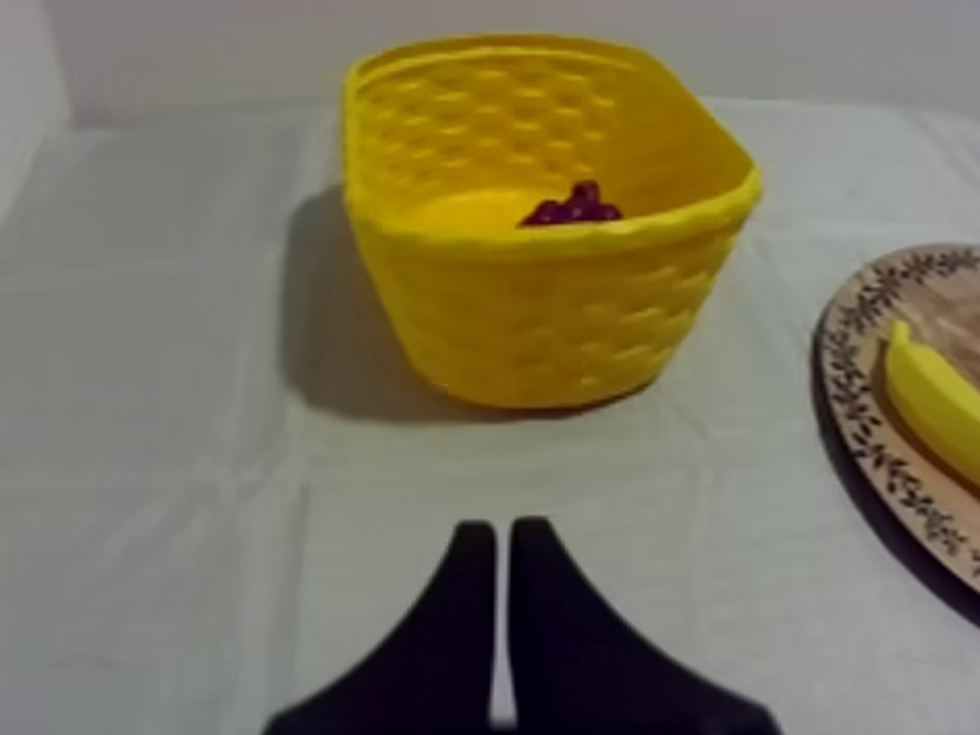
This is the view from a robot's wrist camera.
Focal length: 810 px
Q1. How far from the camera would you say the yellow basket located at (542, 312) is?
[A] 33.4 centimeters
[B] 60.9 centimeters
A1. [A]

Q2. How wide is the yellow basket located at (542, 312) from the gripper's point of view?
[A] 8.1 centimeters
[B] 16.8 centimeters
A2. [B]

